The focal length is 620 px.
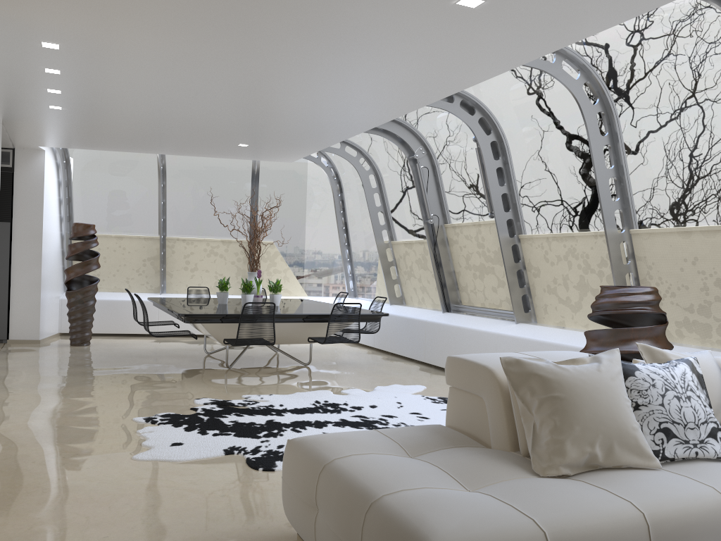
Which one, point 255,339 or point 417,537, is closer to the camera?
point 417,537

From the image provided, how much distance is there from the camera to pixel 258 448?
4.40m

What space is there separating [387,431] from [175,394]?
3.59 meters

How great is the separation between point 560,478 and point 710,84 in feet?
11.8

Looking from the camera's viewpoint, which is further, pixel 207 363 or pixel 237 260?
pixel 237 260

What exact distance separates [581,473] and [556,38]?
2919 millimetres

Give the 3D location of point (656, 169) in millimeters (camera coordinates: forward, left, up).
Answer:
(5346, -2535, 865)

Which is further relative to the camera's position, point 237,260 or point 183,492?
point 237,260

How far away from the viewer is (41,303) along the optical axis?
9439mm

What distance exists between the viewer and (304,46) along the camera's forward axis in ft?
14.9

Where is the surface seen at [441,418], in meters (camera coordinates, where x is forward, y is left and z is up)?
(5.45, -0.70, -1.29)

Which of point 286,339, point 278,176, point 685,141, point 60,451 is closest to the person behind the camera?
point 60,451

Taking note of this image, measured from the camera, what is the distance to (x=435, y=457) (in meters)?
2.79

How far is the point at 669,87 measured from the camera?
197 inches

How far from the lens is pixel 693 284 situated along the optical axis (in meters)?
5.25

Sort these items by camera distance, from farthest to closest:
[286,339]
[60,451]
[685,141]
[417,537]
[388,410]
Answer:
[286,339] → [388,410] → [685,141] → [60,451] → [417,537]

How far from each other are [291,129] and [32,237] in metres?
4.70

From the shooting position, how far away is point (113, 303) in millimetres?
10501

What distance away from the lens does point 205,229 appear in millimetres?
10995

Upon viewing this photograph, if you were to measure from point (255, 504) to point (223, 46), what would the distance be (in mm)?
3193

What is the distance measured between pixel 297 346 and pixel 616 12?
729 centimetres

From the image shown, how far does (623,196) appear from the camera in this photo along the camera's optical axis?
18.7 feet

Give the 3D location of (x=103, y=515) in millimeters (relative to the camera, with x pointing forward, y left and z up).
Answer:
(3188, 1310, -1249)
